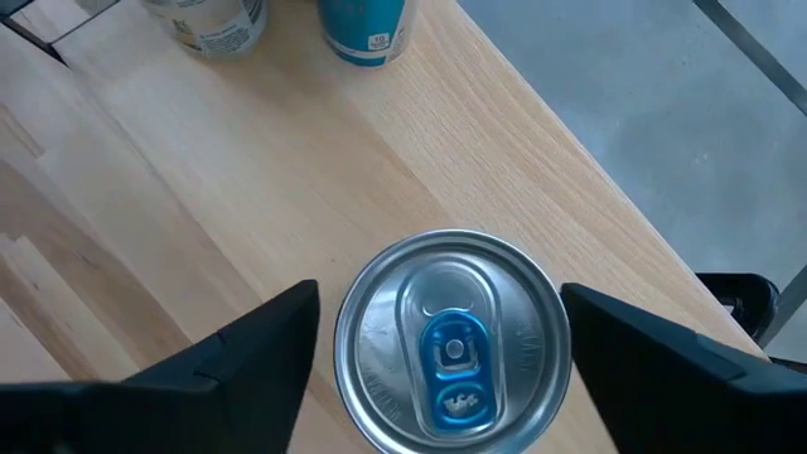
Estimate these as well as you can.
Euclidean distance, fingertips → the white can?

around 18.0 cm

